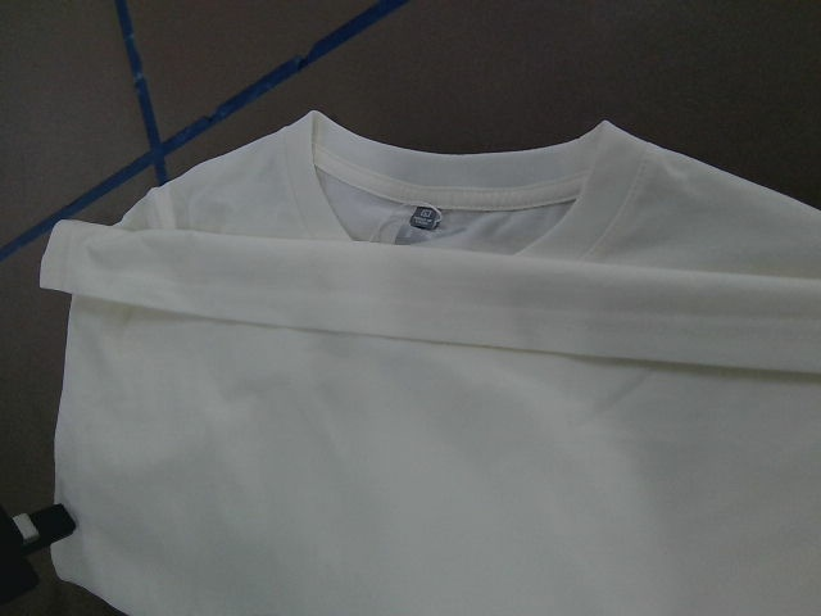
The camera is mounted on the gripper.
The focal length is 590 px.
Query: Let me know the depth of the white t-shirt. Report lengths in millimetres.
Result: approximately 288 millimeters
